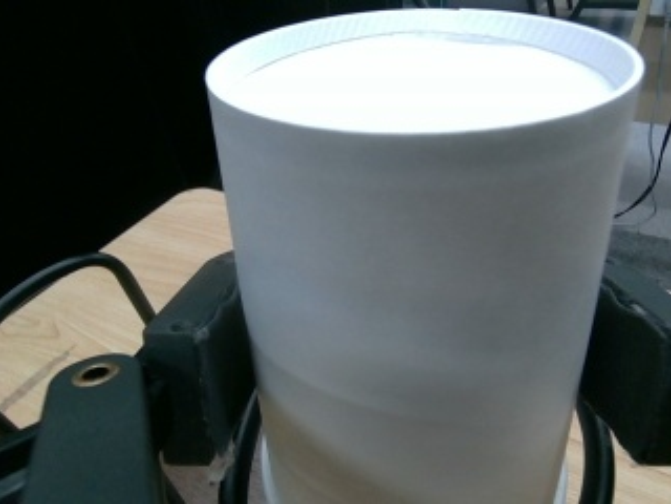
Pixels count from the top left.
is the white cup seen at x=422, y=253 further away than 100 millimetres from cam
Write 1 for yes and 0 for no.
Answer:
0
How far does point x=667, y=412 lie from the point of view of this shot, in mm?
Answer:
Around 63 millimetres
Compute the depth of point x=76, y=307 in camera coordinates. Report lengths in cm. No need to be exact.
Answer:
Around 36 centimetres
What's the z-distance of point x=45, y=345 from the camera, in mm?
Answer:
Around 331 millimetres
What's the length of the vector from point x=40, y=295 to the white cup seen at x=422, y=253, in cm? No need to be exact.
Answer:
Around 41 centimetres
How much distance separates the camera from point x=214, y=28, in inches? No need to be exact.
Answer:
Around 45 inches
